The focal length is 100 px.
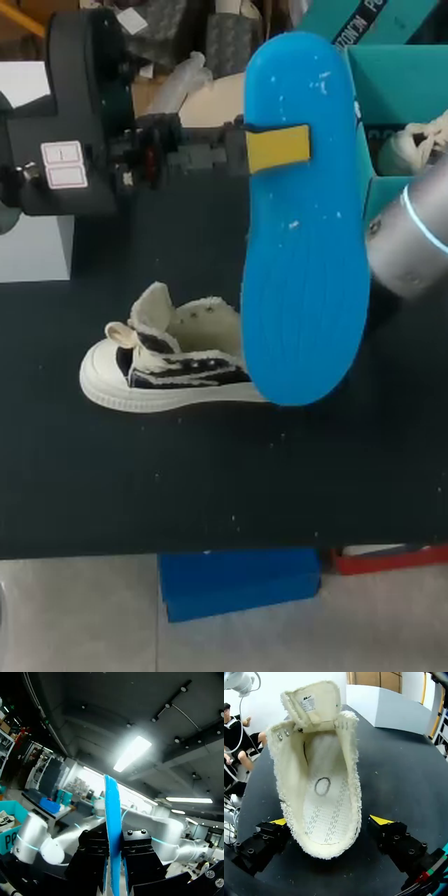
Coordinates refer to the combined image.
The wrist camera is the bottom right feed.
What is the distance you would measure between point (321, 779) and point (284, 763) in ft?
0.211

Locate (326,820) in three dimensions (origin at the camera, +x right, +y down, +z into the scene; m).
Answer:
(-0.012, 0.043, 0.111)

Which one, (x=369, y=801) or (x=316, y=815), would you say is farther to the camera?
(x=369, y=801)

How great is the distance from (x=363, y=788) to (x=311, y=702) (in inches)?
6.29

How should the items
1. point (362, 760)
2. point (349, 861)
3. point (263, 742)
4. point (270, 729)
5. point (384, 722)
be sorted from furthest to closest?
point (263, 742) → point (384, 722) → point (362, 760) → point (349, 861) → point (270, 729)

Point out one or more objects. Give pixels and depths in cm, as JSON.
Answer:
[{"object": "shoe", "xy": [323, 788], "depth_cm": 13.6}]

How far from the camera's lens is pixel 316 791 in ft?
0.440

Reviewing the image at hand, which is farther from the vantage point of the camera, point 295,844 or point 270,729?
point 295,844

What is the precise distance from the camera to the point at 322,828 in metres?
0.106

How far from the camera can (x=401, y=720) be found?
23.8 cm

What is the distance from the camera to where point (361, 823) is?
0.395 feet

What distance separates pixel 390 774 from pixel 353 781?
12.0cm

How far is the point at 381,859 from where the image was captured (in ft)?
0.297

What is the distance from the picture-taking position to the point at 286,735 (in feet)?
0.328

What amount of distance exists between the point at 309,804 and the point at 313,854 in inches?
2.71

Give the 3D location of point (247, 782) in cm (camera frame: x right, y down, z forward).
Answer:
(-21.0, -0.2, 16.5)

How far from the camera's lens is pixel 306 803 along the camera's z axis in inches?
4.91

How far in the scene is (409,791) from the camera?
142mm
